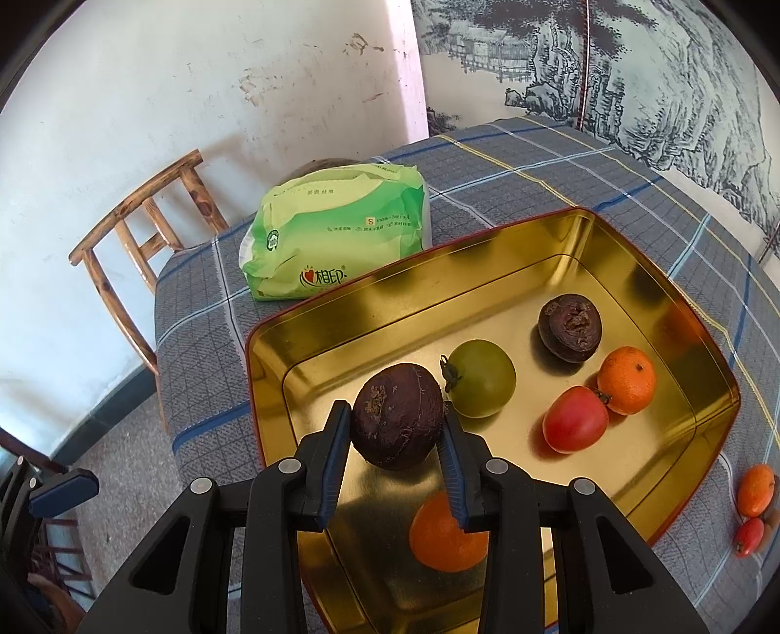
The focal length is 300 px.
Tell me whether the red fruit located at (575, 421) is left or right of the dark brown wrinkled fruit located at (399, 406) in the image.

Right.

Considering the gripper fingers open to 4.6 centimetres, is the dark brown wrinkled fruit located at (399, 406) too wide to fit between them? (yes/no)

No.

